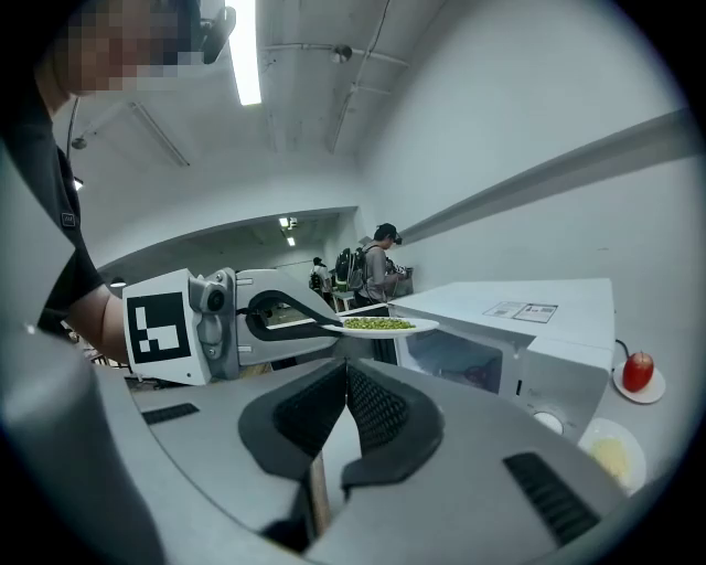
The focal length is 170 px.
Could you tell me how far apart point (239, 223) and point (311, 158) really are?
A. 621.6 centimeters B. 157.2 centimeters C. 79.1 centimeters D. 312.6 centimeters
B
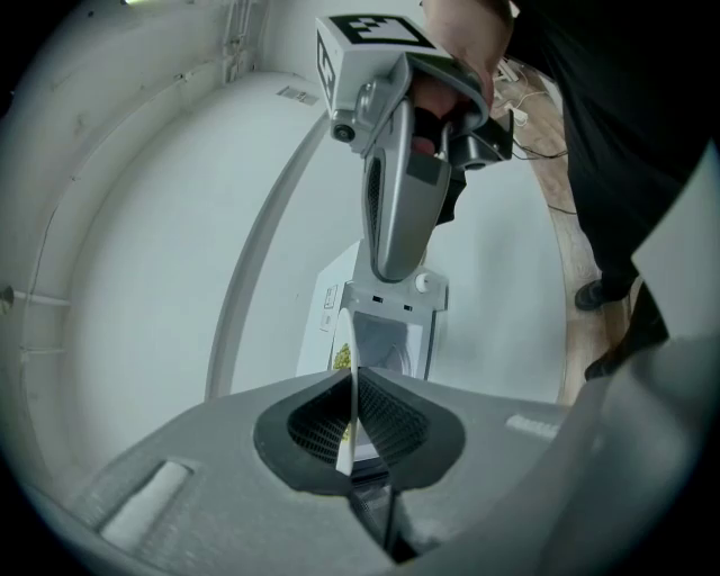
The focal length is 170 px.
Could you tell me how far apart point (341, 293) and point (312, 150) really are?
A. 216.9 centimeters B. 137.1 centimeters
A
